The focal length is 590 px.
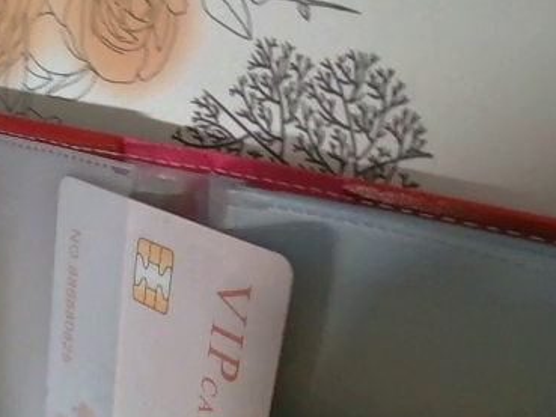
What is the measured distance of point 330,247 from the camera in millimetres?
88

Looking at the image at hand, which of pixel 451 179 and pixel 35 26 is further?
pixel 35 26

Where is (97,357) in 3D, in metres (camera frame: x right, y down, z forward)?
(-0.034, 0.028, 0.110)

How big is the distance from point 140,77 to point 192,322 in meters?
0.05

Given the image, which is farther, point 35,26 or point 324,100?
point 35,26

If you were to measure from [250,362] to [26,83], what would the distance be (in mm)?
77

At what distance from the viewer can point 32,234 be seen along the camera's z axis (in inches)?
4.59

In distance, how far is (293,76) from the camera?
9.4 centimetres

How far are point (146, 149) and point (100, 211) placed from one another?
1.4 cm

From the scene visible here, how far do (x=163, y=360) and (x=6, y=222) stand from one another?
46 mm

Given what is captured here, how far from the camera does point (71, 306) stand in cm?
11.2

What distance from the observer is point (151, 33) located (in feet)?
0.35

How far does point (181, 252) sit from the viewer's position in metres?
0.10

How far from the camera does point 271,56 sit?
0.10 m

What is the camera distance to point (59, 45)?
0.12 meters

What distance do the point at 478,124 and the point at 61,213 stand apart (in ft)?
0.24

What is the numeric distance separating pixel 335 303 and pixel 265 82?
0.122 feet

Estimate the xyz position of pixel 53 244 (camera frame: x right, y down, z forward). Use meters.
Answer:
(-0.043, 0.007, 0.113)

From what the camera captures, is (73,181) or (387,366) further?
(73,181)

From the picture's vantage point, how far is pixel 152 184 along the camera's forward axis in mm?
101

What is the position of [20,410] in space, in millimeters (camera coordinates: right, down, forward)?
(-56, 44, 127)
